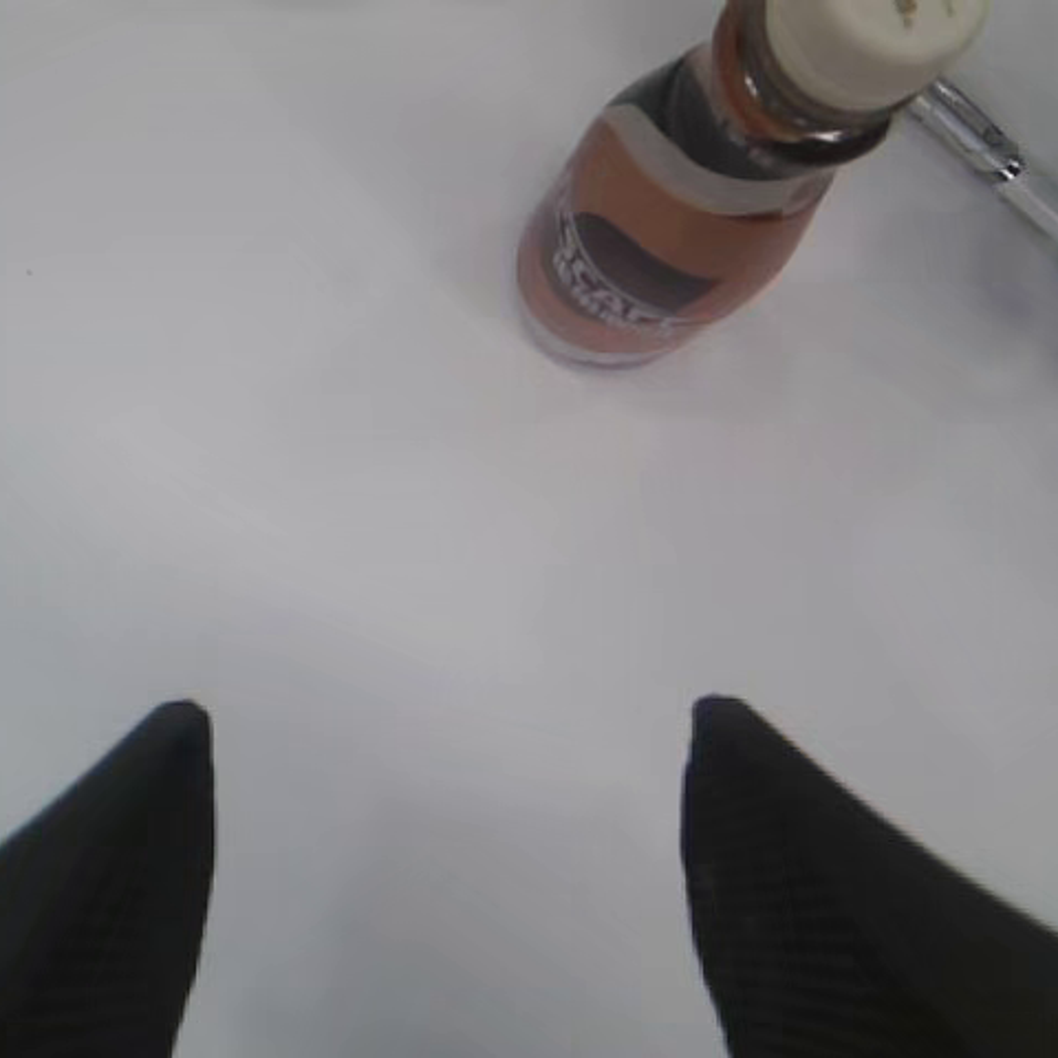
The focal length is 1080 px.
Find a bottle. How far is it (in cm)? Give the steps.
Position in the image: (686, 197)
Edges: (648, 75), (812, 213)
Size in pixels = √((812 − 648)² + (213 − 75)²) = 214 px
True size ≈ 4.4 cm
Depth = focal length × true size / size in pixels = 1080 × 4.4 / 214 = 22.2 cm
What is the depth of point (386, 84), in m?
0.321
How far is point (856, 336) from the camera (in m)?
0.334
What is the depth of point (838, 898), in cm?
8.1
